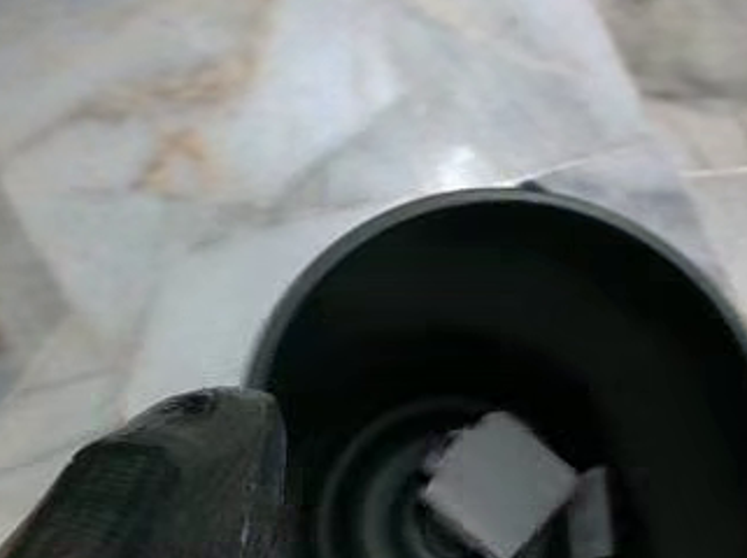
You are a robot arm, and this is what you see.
Input: In the real world, how wide is the pale grey square trash scrap?
Output: About 98 mm.
Input: At what distance from the camera does the pale grey square trash scrap appear?
Output: About 752 mm.
